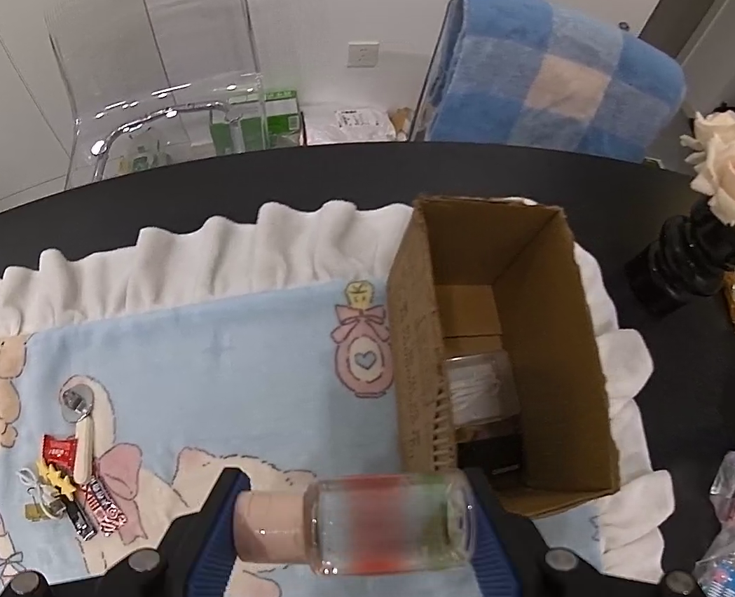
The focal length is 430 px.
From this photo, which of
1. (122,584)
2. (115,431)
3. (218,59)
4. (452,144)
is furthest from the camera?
(218,59)

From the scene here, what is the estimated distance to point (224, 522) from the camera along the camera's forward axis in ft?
0.278

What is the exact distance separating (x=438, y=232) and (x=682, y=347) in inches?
14.29

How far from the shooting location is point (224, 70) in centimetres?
108.7

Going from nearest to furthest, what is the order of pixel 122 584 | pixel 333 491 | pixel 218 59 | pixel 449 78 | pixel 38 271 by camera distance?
pixel 122 584 < pixel 333 491 < pixel 38 271 < pixel 449 78 < pixel 218 59

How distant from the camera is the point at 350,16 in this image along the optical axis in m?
1.004

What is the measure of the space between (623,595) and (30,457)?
0.448 meters

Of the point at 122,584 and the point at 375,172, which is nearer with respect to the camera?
the point at 122,584

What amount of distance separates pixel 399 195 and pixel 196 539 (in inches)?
16.32

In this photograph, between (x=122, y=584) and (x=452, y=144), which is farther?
(x=452, y=144)

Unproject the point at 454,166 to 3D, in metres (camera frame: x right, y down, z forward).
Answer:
(0.100, -0.155, 0.477)

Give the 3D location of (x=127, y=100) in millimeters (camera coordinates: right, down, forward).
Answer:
(-564, -502, 843)

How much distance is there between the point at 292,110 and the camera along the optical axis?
1149mm

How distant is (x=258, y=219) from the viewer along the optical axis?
39.2cm

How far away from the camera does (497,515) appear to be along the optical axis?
0.083 metres

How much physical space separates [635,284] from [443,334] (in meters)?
0.260

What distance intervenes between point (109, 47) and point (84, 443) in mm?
1106

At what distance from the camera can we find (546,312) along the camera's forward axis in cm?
30.2

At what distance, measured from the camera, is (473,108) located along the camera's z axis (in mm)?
632

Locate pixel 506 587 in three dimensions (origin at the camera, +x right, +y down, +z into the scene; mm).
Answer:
(27, 53, 65)

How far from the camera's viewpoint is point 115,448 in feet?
1.021

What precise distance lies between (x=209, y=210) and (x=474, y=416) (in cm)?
32.8

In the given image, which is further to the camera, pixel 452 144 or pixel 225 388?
pixel 452 144
